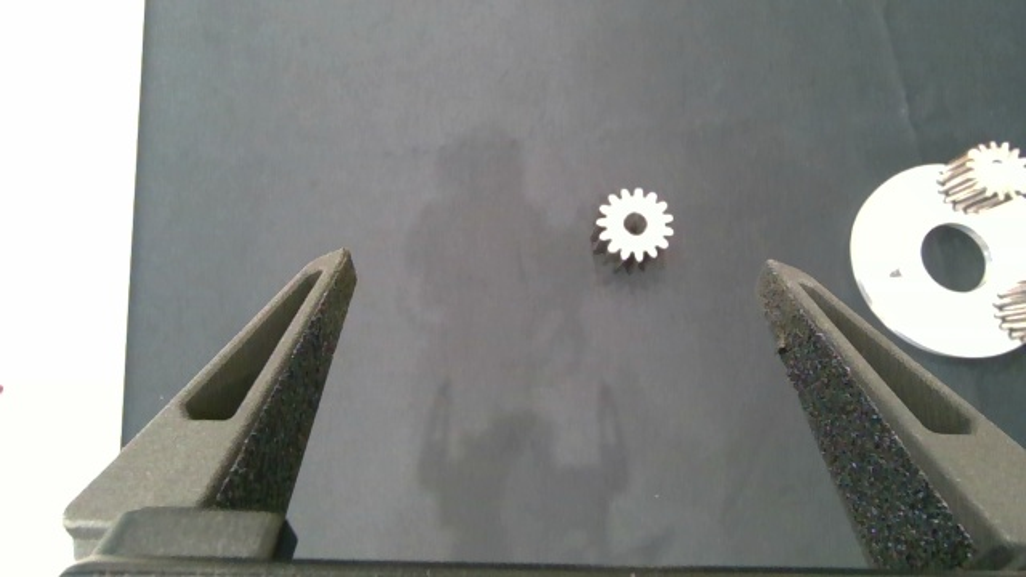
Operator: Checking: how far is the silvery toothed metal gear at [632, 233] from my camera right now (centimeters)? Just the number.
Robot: 35.8
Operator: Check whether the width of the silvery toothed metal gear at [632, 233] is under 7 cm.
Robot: Yep
